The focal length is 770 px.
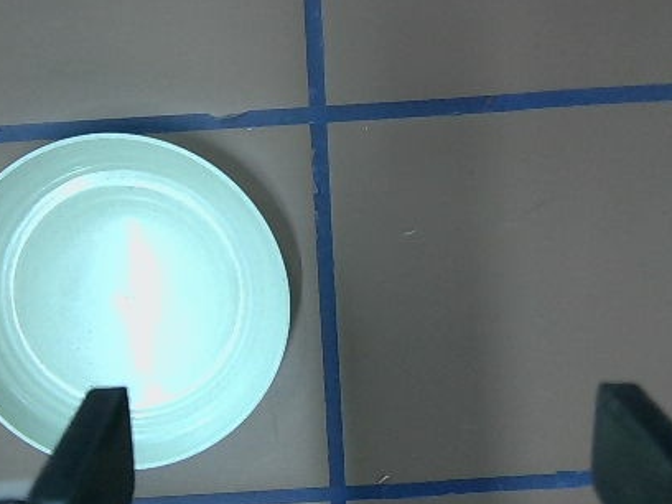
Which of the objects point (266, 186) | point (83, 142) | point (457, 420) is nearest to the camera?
point (83, 142)

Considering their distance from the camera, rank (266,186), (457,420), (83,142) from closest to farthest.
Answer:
(83,142) → (266,186) → (457,420)

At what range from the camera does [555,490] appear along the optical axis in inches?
19.67

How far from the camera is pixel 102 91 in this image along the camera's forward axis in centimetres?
44.1

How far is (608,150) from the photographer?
1.502 feet

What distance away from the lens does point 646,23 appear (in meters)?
0.45

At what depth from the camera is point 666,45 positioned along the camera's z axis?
1.469 ft

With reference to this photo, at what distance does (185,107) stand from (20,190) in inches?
4.15

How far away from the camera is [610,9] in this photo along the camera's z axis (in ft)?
1.45

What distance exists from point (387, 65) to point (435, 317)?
0.15m

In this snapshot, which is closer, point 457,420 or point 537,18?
point 537,18

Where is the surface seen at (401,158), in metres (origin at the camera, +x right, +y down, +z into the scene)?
(0.038, -0.055, 0.455)

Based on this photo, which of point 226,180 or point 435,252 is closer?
point 226,180

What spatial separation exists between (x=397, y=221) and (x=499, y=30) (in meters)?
0.12

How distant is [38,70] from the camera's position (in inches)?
17.20

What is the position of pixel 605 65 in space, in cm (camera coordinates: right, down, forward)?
(15.6, -10.9, 44.8)

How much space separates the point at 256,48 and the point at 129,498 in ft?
1.11

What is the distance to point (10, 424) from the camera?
17.71 inches

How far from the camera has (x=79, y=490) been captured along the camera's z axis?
0.11 m

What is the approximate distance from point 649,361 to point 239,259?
0.26 meters

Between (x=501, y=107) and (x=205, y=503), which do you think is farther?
(x=205, y=503)

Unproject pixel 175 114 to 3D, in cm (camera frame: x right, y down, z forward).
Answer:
(-9.4, -8.1, 44.5)

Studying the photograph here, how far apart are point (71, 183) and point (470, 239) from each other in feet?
0.78
